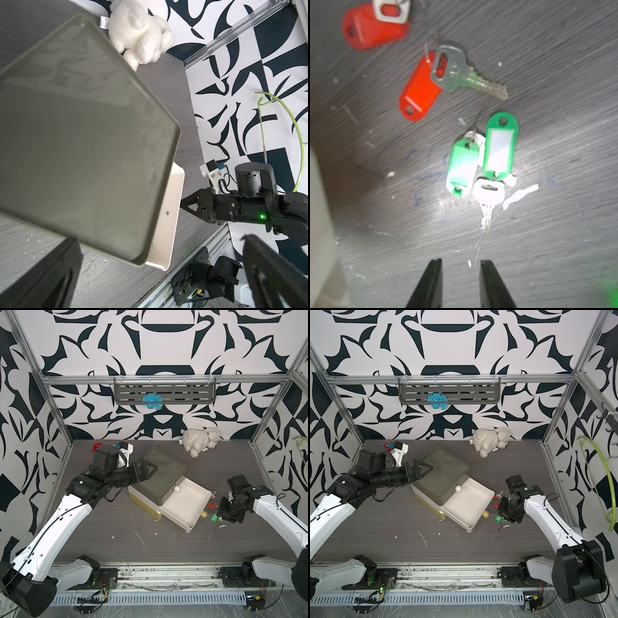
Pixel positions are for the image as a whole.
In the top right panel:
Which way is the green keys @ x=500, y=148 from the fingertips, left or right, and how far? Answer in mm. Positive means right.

23

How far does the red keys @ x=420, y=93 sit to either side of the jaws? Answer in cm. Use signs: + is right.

-3.3

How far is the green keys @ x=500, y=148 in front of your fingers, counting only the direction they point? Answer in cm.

6.3

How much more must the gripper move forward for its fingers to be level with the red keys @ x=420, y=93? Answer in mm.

77

